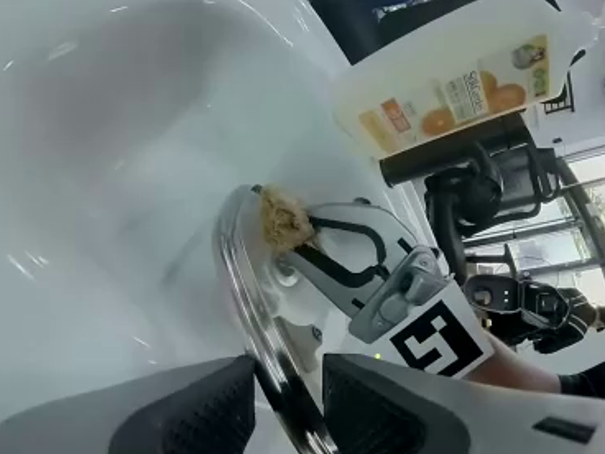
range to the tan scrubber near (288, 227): 0.21 m
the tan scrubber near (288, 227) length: 0.06 m
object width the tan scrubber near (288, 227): 0.04 m
